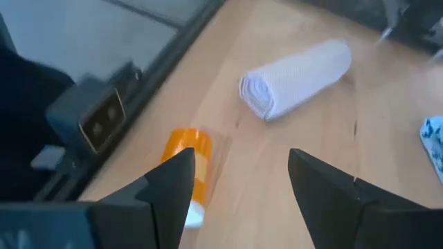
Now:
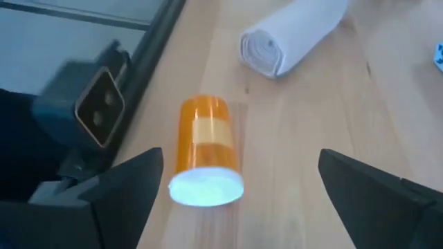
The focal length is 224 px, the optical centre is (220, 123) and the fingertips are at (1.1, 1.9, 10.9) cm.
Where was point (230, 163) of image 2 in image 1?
[199, 196]
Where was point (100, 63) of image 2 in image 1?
[111, 83]
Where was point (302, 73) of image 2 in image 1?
[293, 119]
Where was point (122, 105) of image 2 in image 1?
[122, 118]
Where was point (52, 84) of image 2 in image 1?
[68, 95]
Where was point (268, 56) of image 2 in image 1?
[263, 98]
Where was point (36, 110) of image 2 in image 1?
[49, 115]
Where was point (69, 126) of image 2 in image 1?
[72, 132]
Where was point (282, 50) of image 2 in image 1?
[274, 97]
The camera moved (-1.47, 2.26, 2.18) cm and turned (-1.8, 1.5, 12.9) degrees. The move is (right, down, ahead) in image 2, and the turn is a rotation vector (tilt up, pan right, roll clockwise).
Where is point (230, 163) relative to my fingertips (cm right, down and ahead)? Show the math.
In image 1: (199, 196)
Lens distortion: small
With the camera's turn undone = (199, 196) rotated by (1.8, -1.5, -12.9) degrees = (209, 192)
Shift in y = 192 − 163 = 29 px
Pixels from centre = 192 − 123 = 69 px
Depth = (focal length × move down − pixels from centre × move ahead) / shift = (224 × 2.26 − 69 × 2.18) / 29 = (506.24 − 150.42) / 29 = 355.82 / 29 = 12.3 cm
Right of the camera = (x − centre x) × depth / focal length = (230 − 220) × 12.3 / 224 = 0.5 cm
Down from the camera = (y − centre y) × depth / focal length = (163 − 123) × 12.3 / 224 = 2.2 cm
From the fingertips = (right, down, depth) − fingertips = (0.5, 2.2, 12.3) − (1.1, 1.9, 10.9) = (-0.6, 0.3, 1.4) cm
Would the fingertips close on that exact spot? maybe
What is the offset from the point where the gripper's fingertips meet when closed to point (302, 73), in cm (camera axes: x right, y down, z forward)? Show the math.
In image 1: (293, 119)
Lens distortion: small
With the camera's turn undone = (293, 119) rotated by (1.8, -1.5, -12.9) degrees = (283, 97)
Shift in y = 97 − 73 = 24 px
Pixels from centre = 97 − 123 = -26 px
Depth = (focal length × move down − pixels from centre × move ahead) / shift = (224 × 2.26 − (-26) × 2.18) / 24 = (506.24 − (-56.68)) / 24 = 562.92 / 24 = 23.5 cm
Right of the camera = (x − centre x) × depth / focal length = (302 − 220) × 23.5 / 224 = 8.6 cm
Down from the camera = (y − centre y) × depth / focal length = (73 − 123) × 23.5 / 224 = -5.2 cm
From the fingertips = (right, down, depth) − fingertips = (8.6, -5.2, 23.5) − (1.1, 1.9, 10.9) = (7.5, -7.1, 12.6) cm
Would the fingertips close on that exact spot? no
